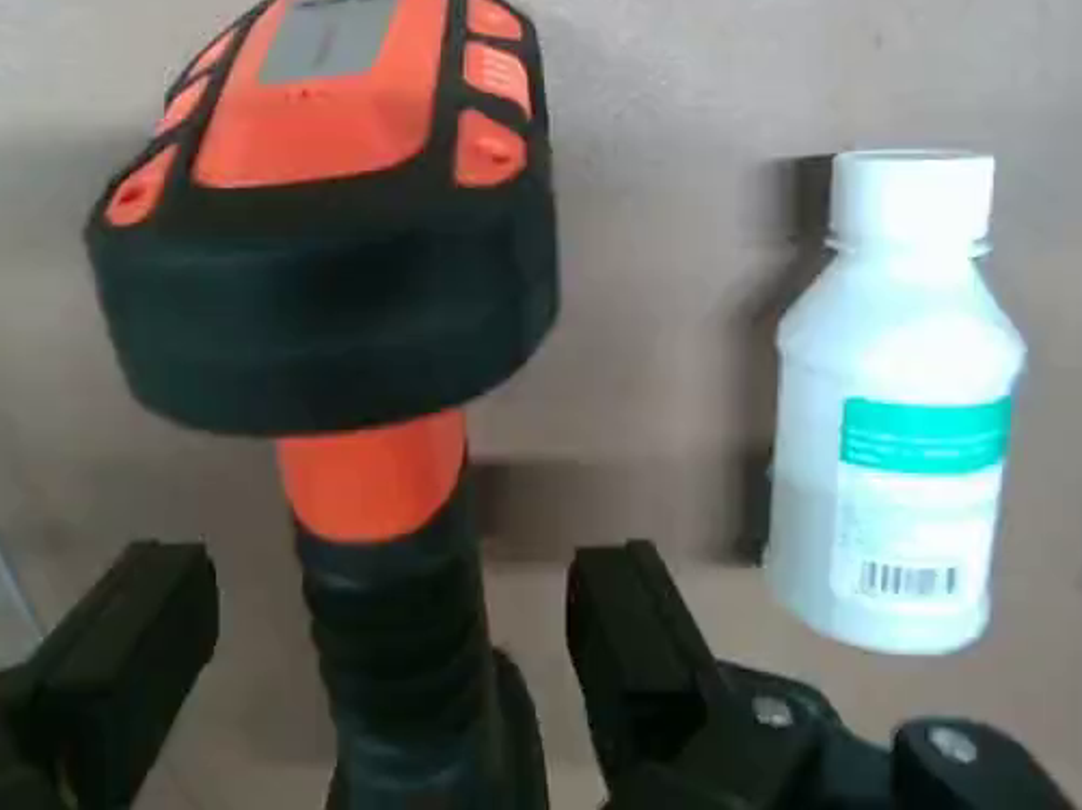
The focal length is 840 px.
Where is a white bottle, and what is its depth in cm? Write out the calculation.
Position in the image: (903, 357)
Endpoints: (886, 650), (910, 152)
Size in the image = √((910 − 886)² + (650 − 152)²) = 499 px
Actual size ≈ 9.9 cm
Depth = focal length × actual size / size in the image = 840 × 9.9 / 499 = 16.7 cm
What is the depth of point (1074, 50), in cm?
17.9
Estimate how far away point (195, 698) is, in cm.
23.1
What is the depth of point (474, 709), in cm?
14.7
